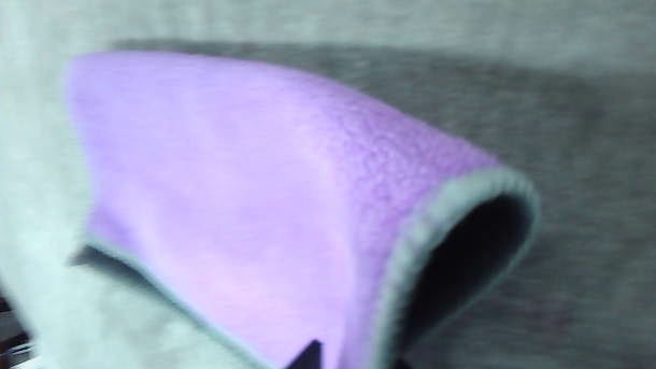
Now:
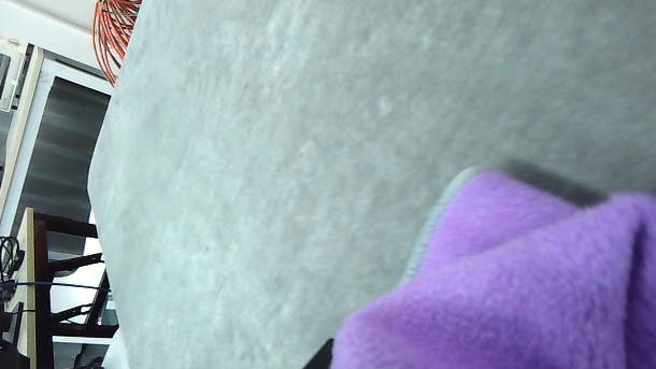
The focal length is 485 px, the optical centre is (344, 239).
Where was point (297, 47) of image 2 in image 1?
[26, 40]
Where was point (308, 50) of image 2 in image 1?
[31, 38]
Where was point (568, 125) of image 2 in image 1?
[121, 9]
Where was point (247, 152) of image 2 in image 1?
[32, 136]
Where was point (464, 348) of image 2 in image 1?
moved
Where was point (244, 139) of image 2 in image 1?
[27, 128]
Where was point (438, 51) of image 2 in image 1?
out of view
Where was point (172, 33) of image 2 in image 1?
out of view
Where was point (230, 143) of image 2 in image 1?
[23, 137]
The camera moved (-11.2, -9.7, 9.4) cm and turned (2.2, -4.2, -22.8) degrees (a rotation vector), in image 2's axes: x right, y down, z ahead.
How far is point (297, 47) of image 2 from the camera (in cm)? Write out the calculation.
Same point in image 1: (26, 40)
Lens distortion: small
Corrected for the turn = (26, 40) rotated by (-2.2, 4.2, 22.8) degrees = (170, -27)
Parallax in x = 170 - 297 = -127 px
Pixels from centre = 170 - 344 = -174 px
Depth = (focal length * move right - pixels from centre * move ahead) / parallax = (485 * (-11.2) - (-174) * 9.4) / (-127) = (-5432 - (-1635.6)) / (-127) = -3796.4 / (-127) = 29.9 cm
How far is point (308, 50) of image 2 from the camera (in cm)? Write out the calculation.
Same point in image 1: (31, 38)
Lens distortion: small
Corrected for the turn = (31, 38) rotated by (-2.2, 4.2, 22.8) degrees = (175, -27)
Parallax in x = 175 - 308 = -133 px
Pixels from centre = 175 - 344 = -169 px
Depth = (focal length * move right - pixels from centre * move ahead) / parallax = (485 * (-11.2) - (-169) * 9.4) / (-133) = (-5432 - (-1588.6)) / (-133) = -3843.4 / (-133) = 28.9 cm
